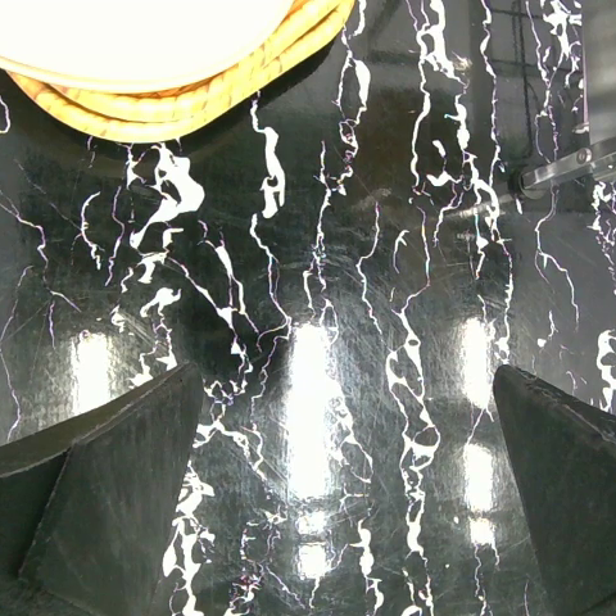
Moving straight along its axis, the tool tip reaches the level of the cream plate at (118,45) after 0.123 meters.
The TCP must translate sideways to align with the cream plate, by 0.093 meters left.
